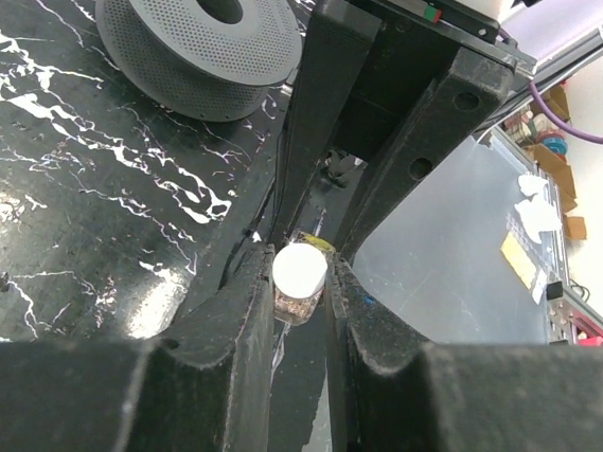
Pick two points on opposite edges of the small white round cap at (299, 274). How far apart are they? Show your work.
Real size ≈ 1.5 cm
Edge pixels: (299, 243), (299, 297)
Size in pixels = 297 - 243 = 54 px
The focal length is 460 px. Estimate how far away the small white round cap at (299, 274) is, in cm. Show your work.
Depth = focal length * real size / size in pixels = 460 * 1.5 / 54 = 12.8 cm
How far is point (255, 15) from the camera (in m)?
0.474
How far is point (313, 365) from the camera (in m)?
0.417
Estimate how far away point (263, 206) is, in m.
0.467
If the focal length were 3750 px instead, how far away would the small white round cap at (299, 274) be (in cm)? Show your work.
Depth = focal length * real size / size in pixels = 3750 * 1.5 / 54 = 104.2 cm
